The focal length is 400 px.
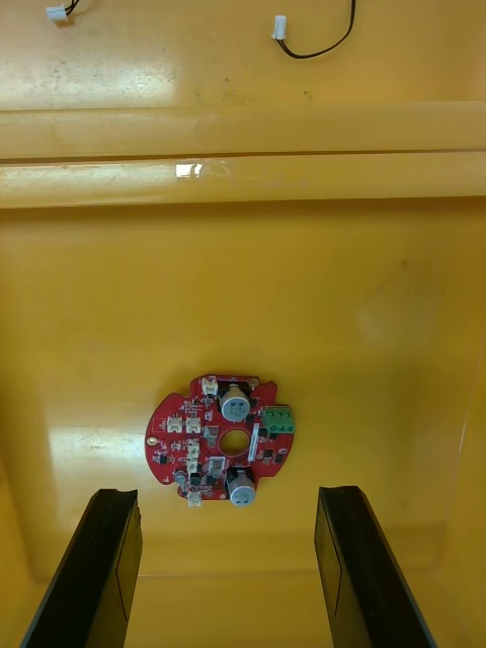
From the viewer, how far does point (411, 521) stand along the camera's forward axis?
0.912 ft

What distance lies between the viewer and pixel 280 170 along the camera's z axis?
0.455ft

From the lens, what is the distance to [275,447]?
0.249 m

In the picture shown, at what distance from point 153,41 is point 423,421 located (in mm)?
259

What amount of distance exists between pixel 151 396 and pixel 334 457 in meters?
0.124

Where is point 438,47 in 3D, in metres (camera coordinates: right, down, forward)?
(0.095, -0.124, 0.182)

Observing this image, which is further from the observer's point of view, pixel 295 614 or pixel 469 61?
pixel 295 614

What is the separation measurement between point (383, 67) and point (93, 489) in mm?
297

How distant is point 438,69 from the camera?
18.5 cm

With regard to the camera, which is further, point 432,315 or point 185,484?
point 185,484

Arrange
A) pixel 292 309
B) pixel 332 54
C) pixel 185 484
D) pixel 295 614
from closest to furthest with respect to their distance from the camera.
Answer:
1. pixel 332 54
2. pixel 292 309
3. pixel 185 484
4. pixel 295 614

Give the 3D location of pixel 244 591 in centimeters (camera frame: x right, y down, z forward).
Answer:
(0.8, 20.1, 28.6)

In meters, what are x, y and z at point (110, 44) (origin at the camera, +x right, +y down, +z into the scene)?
(-0.056, -0.124, 0.181)

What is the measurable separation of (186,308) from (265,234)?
0.059 meters

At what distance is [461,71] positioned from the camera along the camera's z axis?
0.608ft

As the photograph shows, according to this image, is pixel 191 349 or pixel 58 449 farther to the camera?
pixel 58 449

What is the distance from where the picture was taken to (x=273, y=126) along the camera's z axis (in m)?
0.134

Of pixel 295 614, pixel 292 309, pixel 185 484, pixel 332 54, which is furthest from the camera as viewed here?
pixel 295 614

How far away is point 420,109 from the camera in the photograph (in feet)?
0.433

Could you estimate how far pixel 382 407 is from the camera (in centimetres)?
24.6

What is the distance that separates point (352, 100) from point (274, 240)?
0.249 ft

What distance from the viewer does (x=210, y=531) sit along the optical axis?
27.8cm

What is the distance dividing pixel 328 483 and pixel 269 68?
0.247 m
